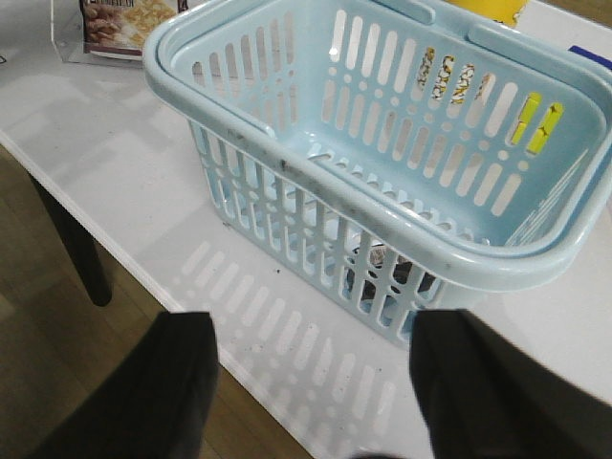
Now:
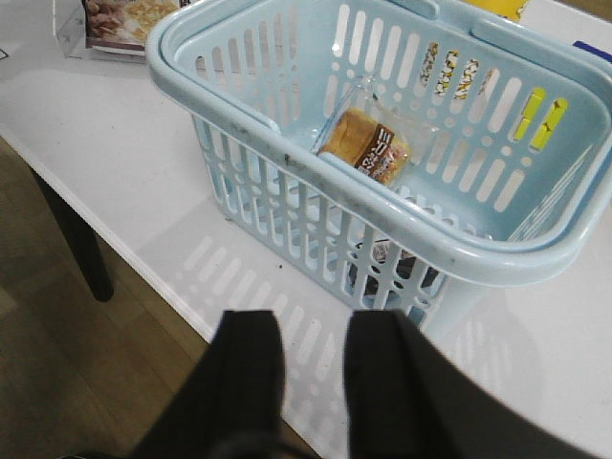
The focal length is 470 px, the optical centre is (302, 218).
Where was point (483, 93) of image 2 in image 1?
[480, 97]
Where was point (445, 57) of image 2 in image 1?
[441, 62]
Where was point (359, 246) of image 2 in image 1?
[356, 251]
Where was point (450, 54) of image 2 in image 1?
[447, 59]
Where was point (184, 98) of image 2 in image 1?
[180, 103]
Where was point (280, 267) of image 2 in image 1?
[278, 271]
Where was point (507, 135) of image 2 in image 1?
[504, 139]
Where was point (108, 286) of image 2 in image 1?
[106, 291]
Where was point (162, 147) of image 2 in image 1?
[159, 152]
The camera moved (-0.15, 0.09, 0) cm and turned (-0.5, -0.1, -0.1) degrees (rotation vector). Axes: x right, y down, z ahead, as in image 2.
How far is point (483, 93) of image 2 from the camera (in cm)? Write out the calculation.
In image 1: (480, 97)
Lens distortion: small
Corrected for the turn = (480, 97) rotated by (0.5, 0.1, 0.1) degrees = (482, 93)
Parallax in x = 482 - 483 = -1 px, too small to triangulate
Estimated depth ≈ 41.3 cm
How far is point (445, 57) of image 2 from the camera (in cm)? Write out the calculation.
In image 1: (441, 62)
Lens distortion: small
Corrected for the turn = (441, 62) rotated by (0.5, 0.1, 0.1) degrees = (443, 58)
Parallax in x = 443 - 445 = -2 px, too small to triangulate
Estimated depth ≈ 40.8 cm
